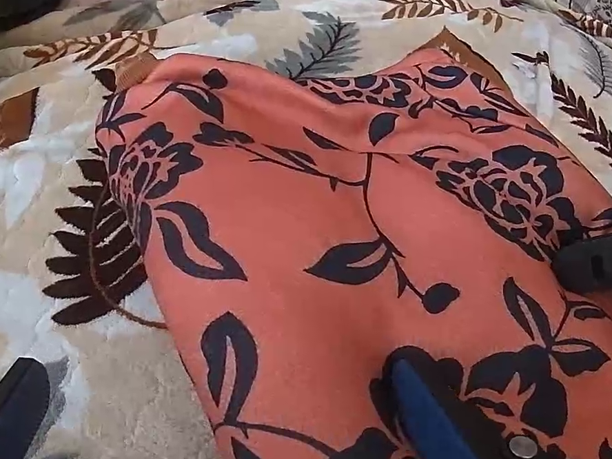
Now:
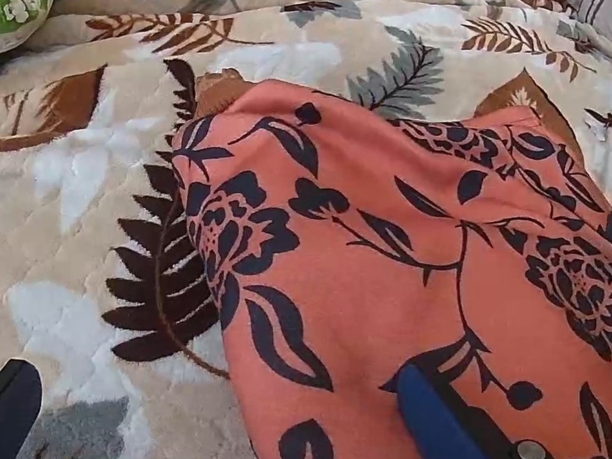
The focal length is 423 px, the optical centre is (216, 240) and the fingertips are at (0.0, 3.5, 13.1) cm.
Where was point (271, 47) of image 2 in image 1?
[191, 46]
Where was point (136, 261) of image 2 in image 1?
[71, 240]
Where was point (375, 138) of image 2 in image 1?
[283, 96]
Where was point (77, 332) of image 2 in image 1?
[22, 307]
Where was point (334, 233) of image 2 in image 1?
[237, 154]
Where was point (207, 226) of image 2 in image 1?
[124, 175]
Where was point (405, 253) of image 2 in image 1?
[308, 167]
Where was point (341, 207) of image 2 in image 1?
[245, 141]
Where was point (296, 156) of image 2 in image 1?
[201, 107]
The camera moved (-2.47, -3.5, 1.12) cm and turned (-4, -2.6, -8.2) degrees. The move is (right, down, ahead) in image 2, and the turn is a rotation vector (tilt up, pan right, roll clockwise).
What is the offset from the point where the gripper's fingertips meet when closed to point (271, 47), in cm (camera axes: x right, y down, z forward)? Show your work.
Same point in image 1: (191, 46)
Lens distortion: large, but it mostly cancels out here
Corrected for the turn = (191, 46) rotated by (4, 2.6, 8.2) degrees = (241, 9)
Shift in y = 9 - 47 = -38 px
Pixels from centre = 9 - 240 = -231 px
Depth = (focal length × move down - pixels from centre × move ahead) / shift = (423 × (-3.5) - (-231) × 1.12) / (-38) = (-1480.5 - (-258.72)) / (-38) = -1221.78 / (-38) = 32.2 cm
Right of the camera ≈ 4.5 cm
Down from the camera ≈ -15.9 cm
Offset = (right, down, depth) - fingertips = (4.5, -15.9, 32.2) - (0.0, 3.5, 13.1) = (4.5, -19.4, 19.1) cm
Between the fingers? no
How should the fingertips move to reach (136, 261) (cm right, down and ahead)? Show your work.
Same point in image 1: (71, 240)
Lens distortion: small
Corrected for the turn = (71, 240) rotated by (4, 2.6, 8.2) degrees = (95, 192)
Shift in y = 192 - 261 = -69 px
Pixels from centre = 192 - 240 = -48 px
Depth = (focal length × move down - pixels from centre × move ahead) / shift = (423 × (-3.5) - (-48) × 1.12) / (-69) = (-1480.5 - (-53.76)) / (-69) = -1426.74 / (-69) = 20.7 cm
Right of the camera = (x - centre x) × depth / focal length = (136 - 216) × 20.7 / 423 = -3.9 cm
Down from the camera = (y - centre y) × depth / focal length = (261 - 240) × 20.7 / 423 = 1.0 cm
Offset = (right, down, depth) - fingertips = (-3.9, 1.0, 20.7) - (0.0, 3.5, 13.1) = (-3.9, -2.5, 7.6) cm
Between the fingers? no
